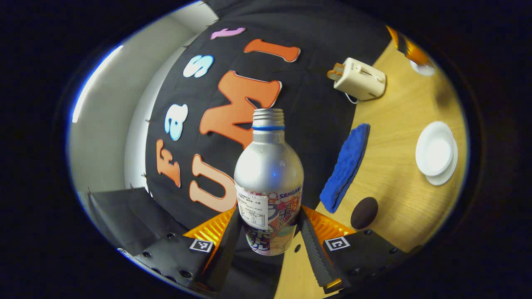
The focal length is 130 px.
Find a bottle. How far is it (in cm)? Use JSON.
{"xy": [268, 169], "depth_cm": 9.4}
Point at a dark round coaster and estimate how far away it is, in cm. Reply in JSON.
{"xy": [364, 212], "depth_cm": 20.2}
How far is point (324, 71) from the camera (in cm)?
44.4
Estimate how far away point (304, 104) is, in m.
0.481
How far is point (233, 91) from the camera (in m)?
0.509
